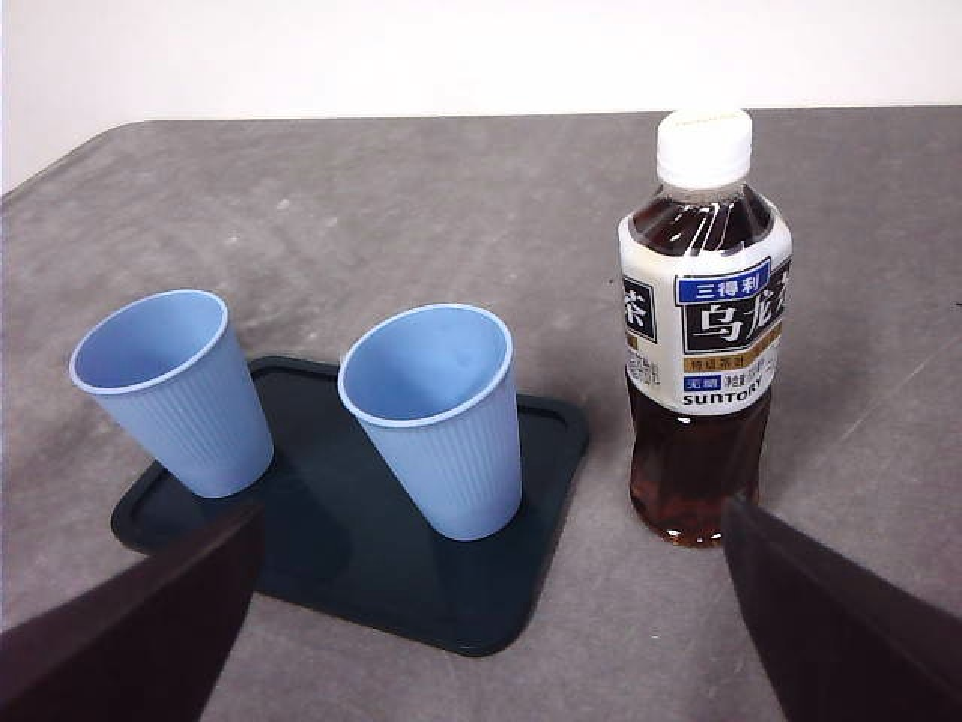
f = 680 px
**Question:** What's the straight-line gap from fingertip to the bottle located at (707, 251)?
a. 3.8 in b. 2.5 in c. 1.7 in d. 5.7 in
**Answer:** d

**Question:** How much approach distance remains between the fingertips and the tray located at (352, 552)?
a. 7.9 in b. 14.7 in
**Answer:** a

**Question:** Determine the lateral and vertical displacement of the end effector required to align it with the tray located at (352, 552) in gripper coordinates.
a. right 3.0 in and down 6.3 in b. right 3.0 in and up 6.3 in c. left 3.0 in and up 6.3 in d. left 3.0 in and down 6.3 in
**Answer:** d

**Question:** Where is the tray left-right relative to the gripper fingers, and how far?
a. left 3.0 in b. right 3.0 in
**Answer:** a

